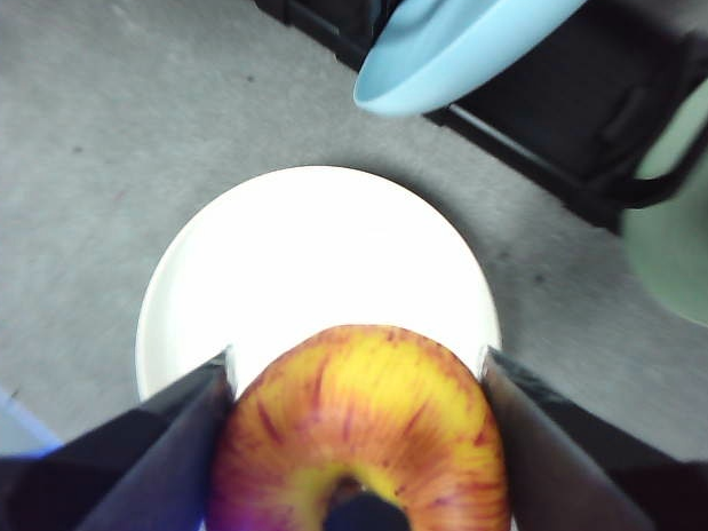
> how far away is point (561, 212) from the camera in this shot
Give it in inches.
12.0
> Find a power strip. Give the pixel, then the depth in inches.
no power strip in view
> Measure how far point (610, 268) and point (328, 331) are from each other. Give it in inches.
9.6
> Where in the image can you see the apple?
(360, 429)
